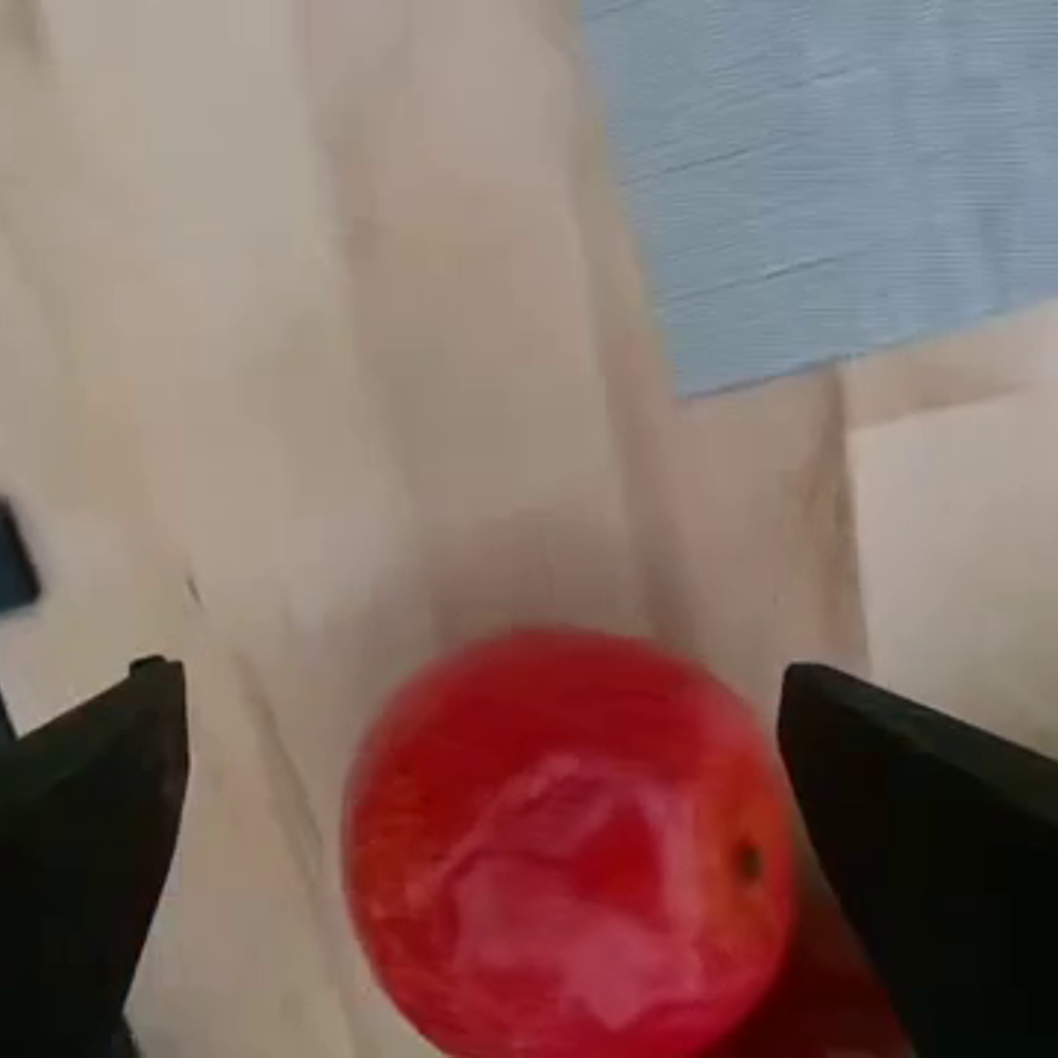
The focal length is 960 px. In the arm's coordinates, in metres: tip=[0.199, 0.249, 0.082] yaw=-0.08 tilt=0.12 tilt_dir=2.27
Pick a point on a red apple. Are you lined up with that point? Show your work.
Red apple: at (571, 847)
Spot straight below the gripper: (501, 497)
Gap right in the picture ~ 0.011 m
Gap up in the picture ~ -0.040 m
Picture right, in the arm's axes = (cos(yaw), sin(yaw)) = (cos(-0.08), sin(-0.08)) = (0.997, -0.080)
Picture up, in the arm's axes = (-sin(yaw), cos(yaw)) = (0.080, 0.997)
Move = gap right * picture right + gap up * picture up = 0.011 * (0.997, -0.080) + (-0.040) * (0.080, 0.997) = (0.008, -0.041) m
Target = tip + move = (0.199, 0.249) + (0.008, -0.041) = (0.207, 0.208) m
Length of the move = sqrt(0.008**2 + (-0.041)**2) = 0.042 m
Lined up (within 0.02 m)? 0.042 >= 0.02, so no
